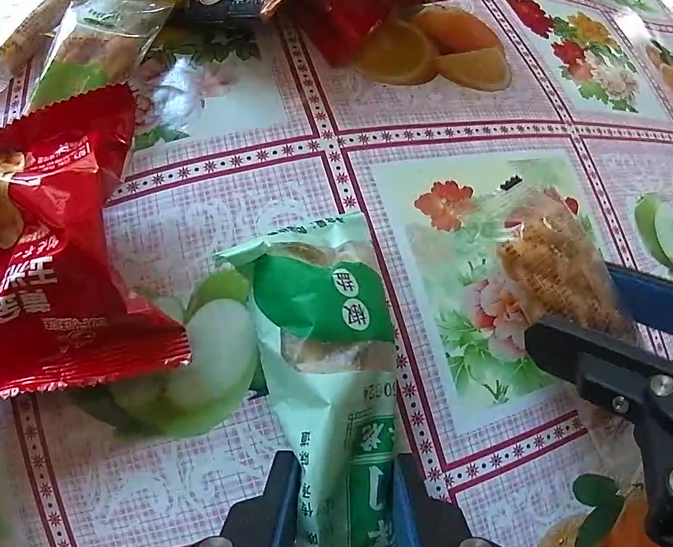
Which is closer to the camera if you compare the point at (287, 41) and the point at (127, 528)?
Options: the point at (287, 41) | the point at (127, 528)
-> the point at (127, 528)
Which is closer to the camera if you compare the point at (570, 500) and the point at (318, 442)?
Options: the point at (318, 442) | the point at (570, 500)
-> the point at (318, 442)
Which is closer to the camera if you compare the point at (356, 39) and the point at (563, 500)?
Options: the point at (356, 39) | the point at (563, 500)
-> the point at (563, 500)
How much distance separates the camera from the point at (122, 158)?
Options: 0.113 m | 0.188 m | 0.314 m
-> 0.113 m
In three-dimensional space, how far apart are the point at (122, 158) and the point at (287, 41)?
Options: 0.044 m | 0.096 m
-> 0.096 m
